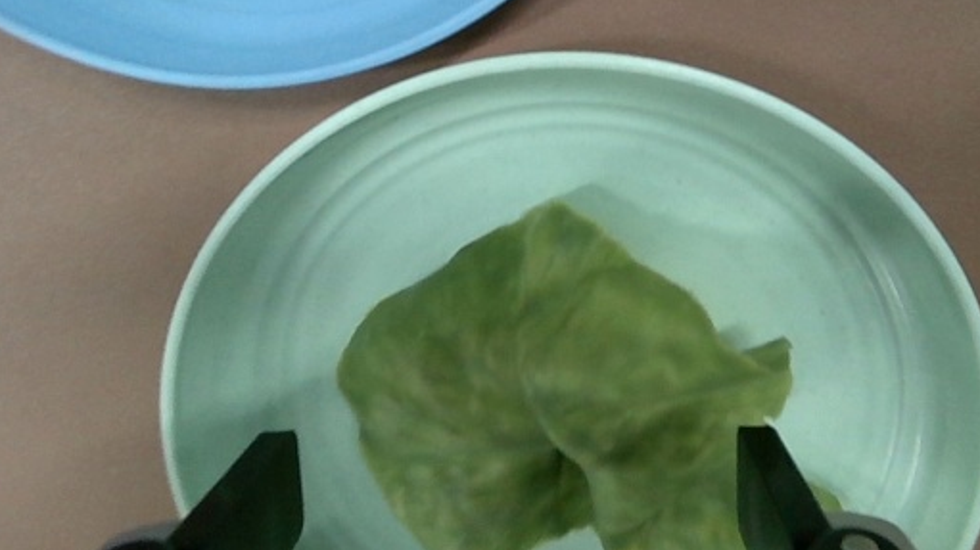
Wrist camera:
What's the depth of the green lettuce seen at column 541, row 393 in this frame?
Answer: 0.160 m.
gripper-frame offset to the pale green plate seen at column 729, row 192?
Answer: Right 0.047 m; up 0.053 m; forward 0.011 m.
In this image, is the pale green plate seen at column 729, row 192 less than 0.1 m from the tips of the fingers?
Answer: Yes.
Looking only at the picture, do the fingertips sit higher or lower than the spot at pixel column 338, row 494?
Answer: Higher.
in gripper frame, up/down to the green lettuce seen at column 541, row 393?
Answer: Up 0.011 m.
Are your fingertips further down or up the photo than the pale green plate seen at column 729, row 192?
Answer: Down.
